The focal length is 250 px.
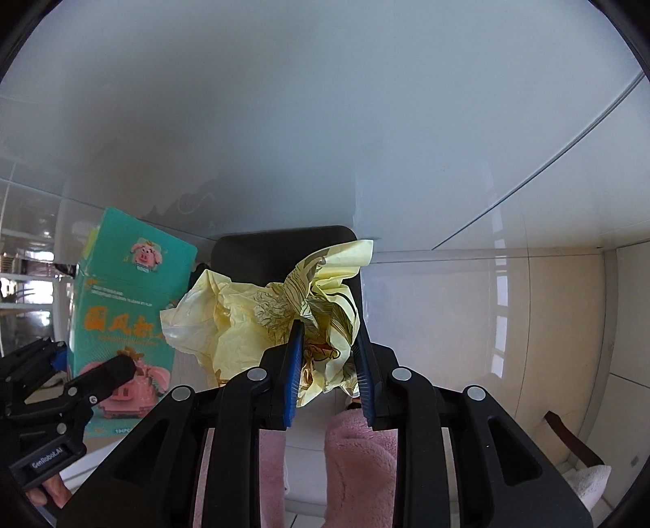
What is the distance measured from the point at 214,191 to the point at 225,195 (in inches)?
0.47

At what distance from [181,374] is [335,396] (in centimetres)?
57.1

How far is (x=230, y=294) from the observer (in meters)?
0.13

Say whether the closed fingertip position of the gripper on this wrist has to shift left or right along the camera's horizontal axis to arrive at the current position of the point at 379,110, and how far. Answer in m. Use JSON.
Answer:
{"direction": "right", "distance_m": 0.023}

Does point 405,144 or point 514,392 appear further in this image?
point 514,392

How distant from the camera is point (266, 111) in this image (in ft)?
0.30

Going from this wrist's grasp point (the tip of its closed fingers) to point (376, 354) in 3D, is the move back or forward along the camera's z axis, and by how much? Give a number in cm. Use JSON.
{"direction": "back", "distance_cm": 4.2}

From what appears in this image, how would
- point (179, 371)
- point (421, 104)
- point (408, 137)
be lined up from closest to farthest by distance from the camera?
point (421, 104) < point (408, 137) < point (179, 371)

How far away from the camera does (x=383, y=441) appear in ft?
1.30

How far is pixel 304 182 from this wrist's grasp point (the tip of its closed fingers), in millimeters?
110

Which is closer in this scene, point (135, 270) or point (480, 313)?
point (135, 270)

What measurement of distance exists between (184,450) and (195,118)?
124 millimetres

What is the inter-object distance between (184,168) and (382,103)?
0.12m

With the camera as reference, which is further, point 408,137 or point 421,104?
point 408,137

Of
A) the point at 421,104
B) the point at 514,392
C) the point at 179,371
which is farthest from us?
the point at 179,371

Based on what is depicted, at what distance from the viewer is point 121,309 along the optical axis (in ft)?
0.35

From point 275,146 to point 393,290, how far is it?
56.8 centimetres

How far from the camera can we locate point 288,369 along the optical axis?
0.08 metres

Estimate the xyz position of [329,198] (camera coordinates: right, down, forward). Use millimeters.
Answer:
(4, -60, 213)

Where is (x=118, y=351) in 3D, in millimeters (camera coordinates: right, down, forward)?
(-121, 50, 104)

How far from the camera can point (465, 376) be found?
577mm

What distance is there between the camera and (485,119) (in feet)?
0.28

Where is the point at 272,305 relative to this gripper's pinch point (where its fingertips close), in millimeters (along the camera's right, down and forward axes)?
(-29, -16, 1)

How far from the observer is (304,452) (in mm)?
647

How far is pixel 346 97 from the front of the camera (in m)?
0.09

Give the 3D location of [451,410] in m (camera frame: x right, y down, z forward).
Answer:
(0.039, 0.044, 0.060)

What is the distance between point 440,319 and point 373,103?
629mm
